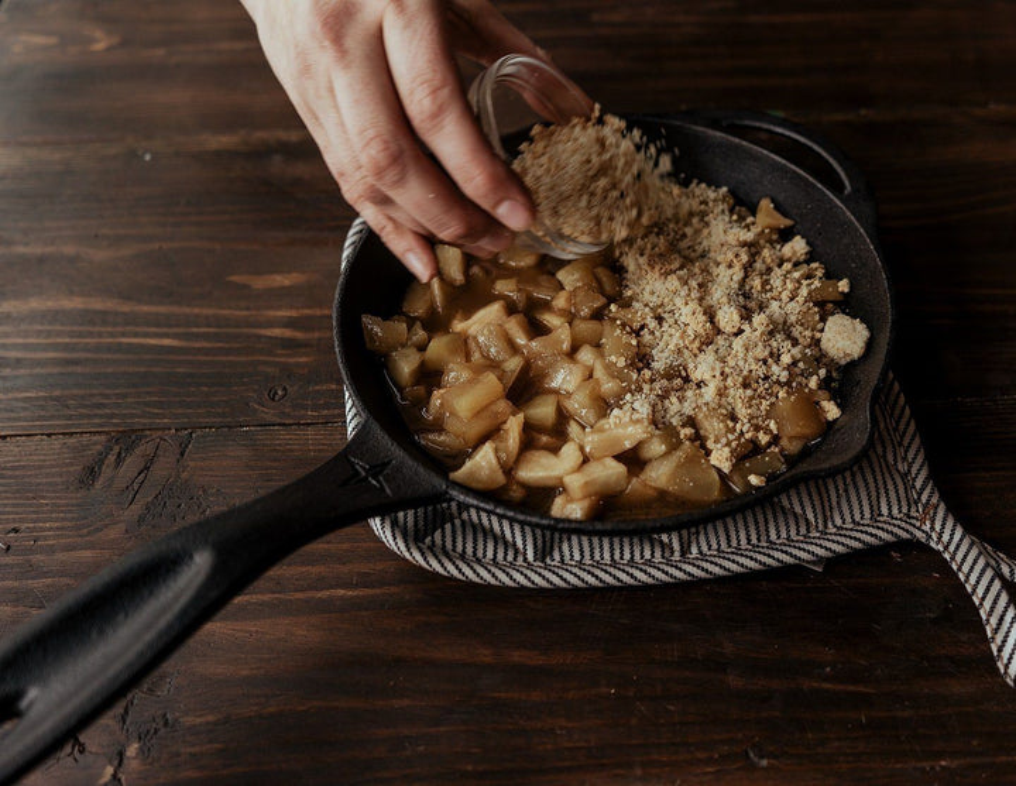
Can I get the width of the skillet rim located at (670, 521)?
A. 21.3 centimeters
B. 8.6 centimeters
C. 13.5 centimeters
A
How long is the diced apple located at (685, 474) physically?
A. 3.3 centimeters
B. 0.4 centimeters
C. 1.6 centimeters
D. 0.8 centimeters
A
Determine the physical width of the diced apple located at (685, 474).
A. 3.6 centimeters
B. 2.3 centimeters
B
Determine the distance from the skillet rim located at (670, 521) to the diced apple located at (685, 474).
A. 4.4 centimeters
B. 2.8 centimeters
A
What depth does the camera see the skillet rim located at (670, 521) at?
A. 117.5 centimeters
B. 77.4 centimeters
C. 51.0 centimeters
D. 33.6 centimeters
C
